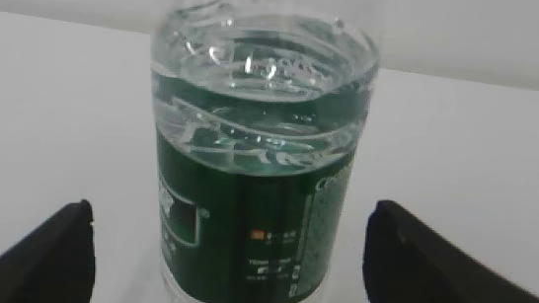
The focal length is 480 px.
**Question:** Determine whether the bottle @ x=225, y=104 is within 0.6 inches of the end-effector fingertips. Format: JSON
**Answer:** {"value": false}

